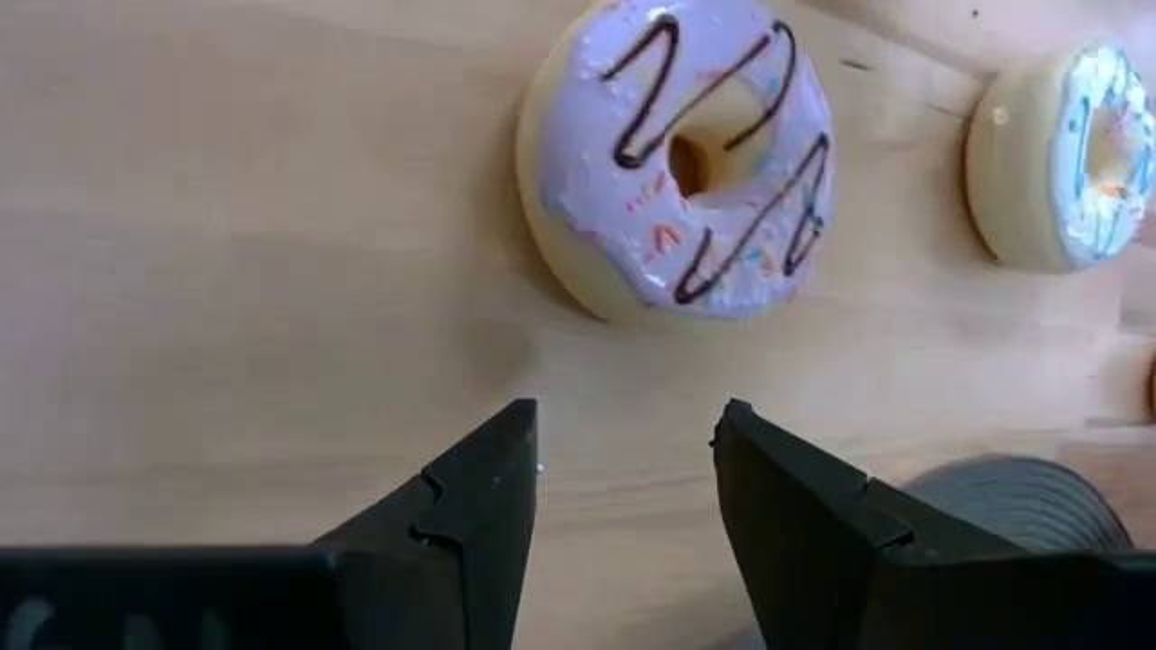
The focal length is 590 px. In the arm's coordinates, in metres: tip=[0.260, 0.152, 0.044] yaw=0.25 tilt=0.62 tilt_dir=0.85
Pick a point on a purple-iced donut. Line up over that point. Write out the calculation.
Purple-iced donut: at (685, 152)
Going straight down, the gripper lands at: (553, 409)
Offset right in the image ≈ 0.034 m
Offset up in the image ≈ 0.065 m
Image right, in the arm's axes = (cos(yaw), sin(yaw)) = (cos(0.25), sin(0.25)) = (0.969, 0.247)
Image up, in the arm's axes = (-sin(yaw), cos(yaw)) = (-0.247, 0.969)
Move = offset right · image right + offset up · image up = 0.034 · (0.969, 0.247) + 0.065 · (-0.247, 0.969) = (0.017, 0.071) m
New position = tip + move = (0.260, 0.152) + (0.017, 0.071) = (0.277, 0.223) m
Length of the move = √(0.017² + 0.071²) = 0.073 m
Lined up before the move (within 0.02 m)? 0.073 ≥ 0.02, so no
